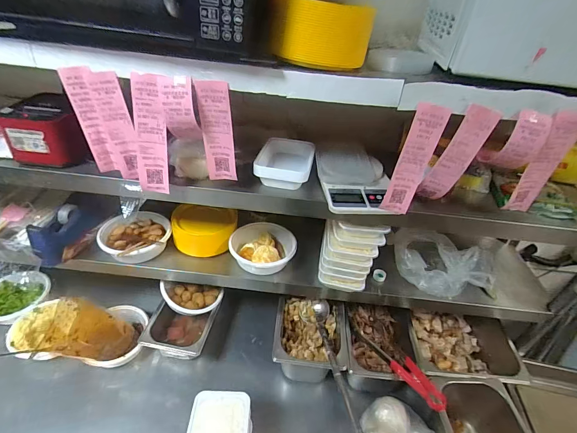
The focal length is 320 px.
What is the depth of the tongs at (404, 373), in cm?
76.6
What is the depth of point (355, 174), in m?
0.665
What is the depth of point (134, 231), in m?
0.806
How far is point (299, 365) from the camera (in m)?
0.781
